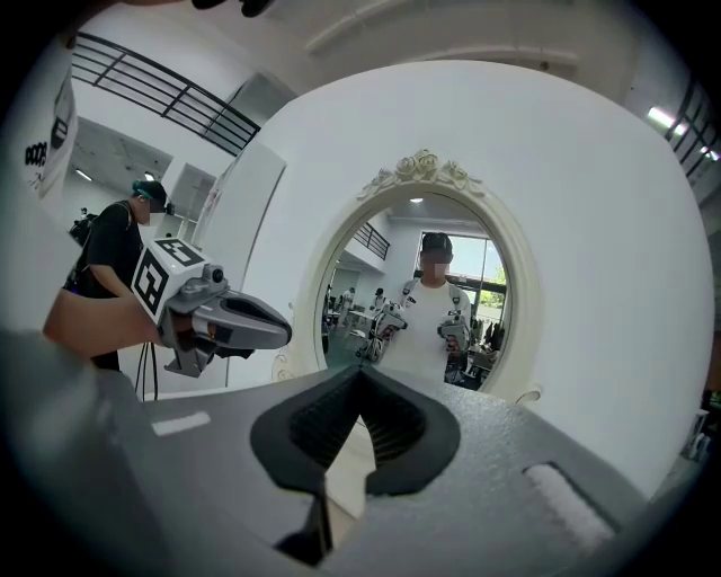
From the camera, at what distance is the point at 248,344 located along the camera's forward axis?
152 mm

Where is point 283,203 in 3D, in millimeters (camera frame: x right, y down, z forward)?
(-363, -386, 710)

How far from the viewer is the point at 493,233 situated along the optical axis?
0.870 ft

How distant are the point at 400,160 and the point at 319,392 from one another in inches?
18.16

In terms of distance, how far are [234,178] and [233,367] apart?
97.3 cm

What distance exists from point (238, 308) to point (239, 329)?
5.8 cm

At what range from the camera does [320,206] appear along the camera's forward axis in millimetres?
527

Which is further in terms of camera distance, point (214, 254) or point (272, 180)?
point (272, 180)

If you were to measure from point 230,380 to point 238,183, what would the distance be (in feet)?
3.462

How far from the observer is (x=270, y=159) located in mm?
771

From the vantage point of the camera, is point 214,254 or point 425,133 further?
point 214,254

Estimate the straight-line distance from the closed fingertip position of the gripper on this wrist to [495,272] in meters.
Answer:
0.319

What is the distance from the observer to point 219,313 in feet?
0.482

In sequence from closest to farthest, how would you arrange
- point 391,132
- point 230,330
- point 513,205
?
point 230,330 < point 513,205 < point 391,132

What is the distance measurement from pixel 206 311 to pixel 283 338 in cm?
8.9

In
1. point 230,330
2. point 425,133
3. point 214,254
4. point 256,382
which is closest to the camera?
point 230,330

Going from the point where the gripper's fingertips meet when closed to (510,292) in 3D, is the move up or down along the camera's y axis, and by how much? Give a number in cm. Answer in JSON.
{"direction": "up", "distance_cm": 4.2}

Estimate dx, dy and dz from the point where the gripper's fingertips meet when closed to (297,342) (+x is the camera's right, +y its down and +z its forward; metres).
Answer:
(-0.171, 0.104, 0.343)

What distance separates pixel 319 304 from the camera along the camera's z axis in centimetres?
47.8

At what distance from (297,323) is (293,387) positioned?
420 mm

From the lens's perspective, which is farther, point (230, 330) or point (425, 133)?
point (425, 133)

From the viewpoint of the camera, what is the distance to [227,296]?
0.181 meters

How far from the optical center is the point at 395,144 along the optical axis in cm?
39.0

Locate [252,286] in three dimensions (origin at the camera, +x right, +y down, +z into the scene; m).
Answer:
(-0.512, 0.003, 0.728)

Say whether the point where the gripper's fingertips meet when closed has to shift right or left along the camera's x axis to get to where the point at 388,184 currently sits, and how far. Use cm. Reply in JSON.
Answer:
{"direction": "right", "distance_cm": 7.2}

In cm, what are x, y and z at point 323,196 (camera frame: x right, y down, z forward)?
(-12.6, -30.1, 52.8)

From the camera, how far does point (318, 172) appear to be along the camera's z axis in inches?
23.11
